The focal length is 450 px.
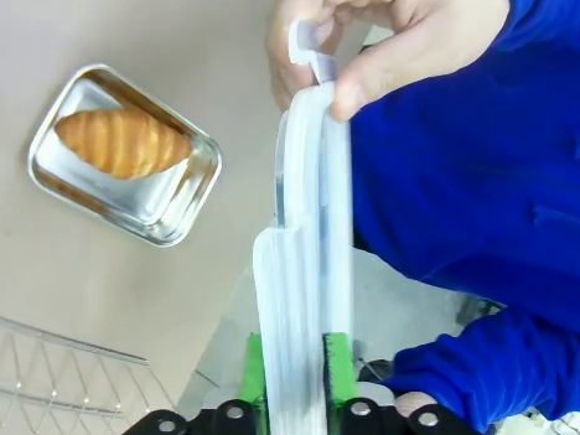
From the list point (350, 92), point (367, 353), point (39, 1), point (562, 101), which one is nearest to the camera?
point (350, 92)

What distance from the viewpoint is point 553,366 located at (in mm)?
410

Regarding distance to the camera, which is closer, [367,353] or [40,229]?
[40,229]

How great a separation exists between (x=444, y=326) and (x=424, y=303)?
451 millimetres

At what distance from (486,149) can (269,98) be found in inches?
10.71

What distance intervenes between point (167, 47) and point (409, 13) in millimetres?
338

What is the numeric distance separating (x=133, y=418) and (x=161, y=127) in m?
0.39

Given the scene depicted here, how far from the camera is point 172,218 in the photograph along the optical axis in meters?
0.52

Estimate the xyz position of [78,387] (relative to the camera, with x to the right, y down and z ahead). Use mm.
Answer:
(-256, 207, 480)

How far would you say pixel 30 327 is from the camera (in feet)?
1.40

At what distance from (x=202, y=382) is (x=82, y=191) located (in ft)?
4.84

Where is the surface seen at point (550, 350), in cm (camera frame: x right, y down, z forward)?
(28.4, 14.1, 41.6)

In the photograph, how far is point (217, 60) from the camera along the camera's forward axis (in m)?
0.50

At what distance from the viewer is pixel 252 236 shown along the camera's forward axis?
598mm

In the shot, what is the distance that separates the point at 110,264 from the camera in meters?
0.48

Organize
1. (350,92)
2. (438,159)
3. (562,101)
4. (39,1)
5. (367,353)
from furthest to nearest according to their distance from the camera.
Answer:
1. (367,353)
2. (438,159)
3. (562,101)
4. (39,1)
5. (350,92)

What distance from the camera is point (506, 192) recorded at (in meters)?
0.43

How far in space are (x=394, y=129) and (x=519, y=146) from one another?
162mm

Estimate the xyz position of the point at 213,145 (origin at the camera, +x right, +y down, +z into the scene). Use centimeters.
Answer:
(-8.7, -8.2, 50.5)

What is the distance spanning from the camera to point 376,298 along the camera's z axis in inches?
93.57

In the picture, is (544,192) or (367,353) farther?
(367,353)

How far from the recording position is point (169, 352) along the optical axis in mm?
556

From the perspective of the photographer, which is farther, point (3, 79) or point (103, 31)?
point (103, 31)
